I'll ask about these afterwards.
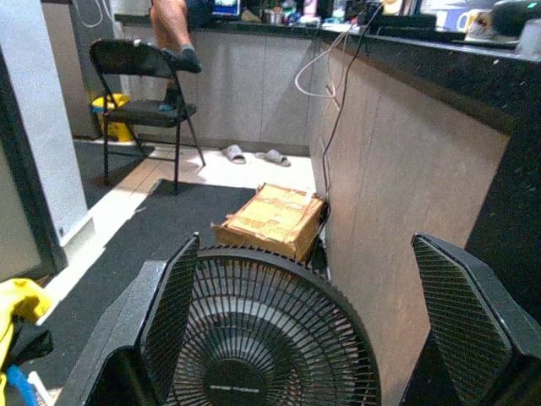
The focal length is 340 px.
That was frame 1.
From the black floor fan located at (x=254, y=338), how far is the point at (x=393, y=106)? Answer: 0.489 m
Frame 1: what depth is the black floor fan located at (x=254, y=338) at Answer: 0.399 m
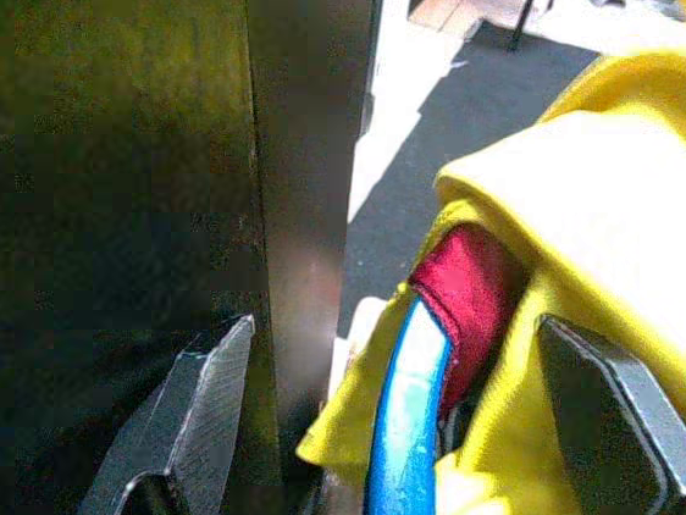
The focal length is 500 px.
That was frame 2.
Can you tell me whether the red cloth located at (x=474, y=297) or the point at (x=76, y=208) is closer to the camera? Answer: the point at (x=76, y=208)
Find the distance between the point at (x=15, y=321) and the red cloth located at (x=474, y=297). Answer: 0.088 m
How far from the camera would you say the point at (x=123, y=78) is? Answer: 0.072 m
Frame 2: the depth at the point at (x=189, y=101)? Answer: 0.084 m
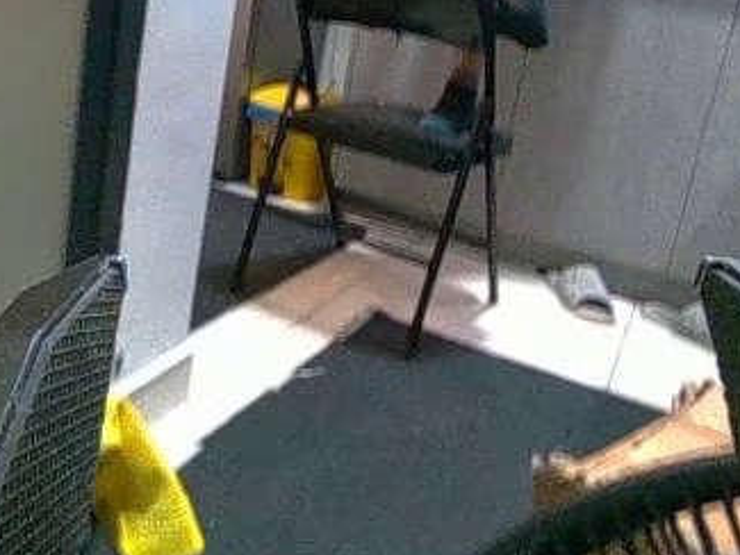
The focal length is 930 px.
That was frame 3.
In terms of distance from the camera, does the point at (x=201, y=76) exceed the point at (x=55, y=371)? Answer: yes
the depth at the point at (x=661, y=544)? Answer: 0.273 m
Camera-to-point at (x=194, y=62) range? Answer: 1.165 m
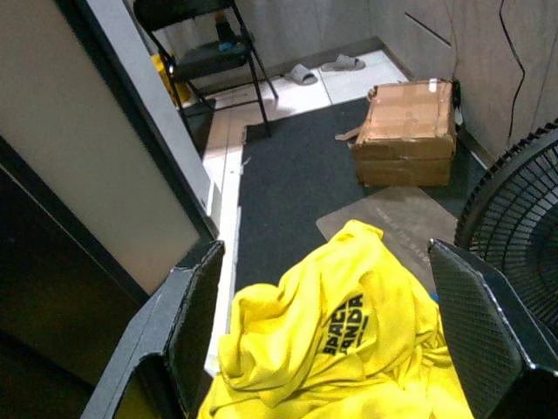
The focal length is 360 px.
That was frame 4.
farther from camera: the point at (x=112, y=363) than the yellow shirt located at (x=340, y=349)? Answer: no
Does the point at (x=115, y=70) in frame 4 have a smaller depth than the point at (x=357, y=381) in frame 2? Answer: no
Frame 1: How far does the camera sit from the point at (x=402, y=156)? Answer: 0.585 m
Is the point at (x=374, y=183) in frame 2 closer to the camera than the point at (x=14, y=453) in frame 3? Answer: no
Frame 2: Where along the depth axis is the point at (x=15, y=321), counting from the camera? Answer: 0.070 m
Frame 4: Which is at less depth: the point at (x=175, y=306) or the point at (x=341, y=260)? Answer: the point at (x=175, y=306)
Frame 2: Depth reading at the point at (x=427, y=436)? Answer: 0.095 m
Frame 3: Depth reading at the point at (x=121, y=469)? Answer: 0.329 m
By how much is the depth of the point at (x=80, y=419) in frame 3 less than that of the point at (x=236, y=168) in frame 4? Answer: 1.524 m
